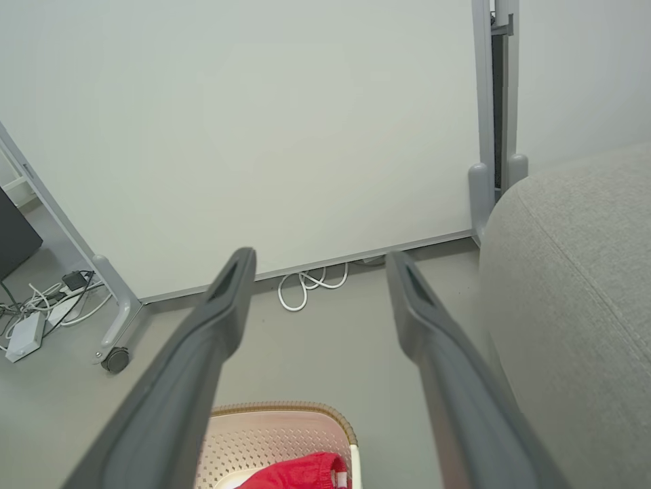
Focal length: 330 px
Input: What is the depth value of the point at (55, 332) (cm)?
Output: 107.5 centimeters
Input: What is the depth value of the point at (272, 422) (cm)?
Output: 47.4 centimeters
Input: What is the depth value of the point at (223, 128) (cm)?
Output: 67.1 centimeters
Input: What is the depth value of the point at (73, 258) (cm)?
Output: 161.4 centimeters
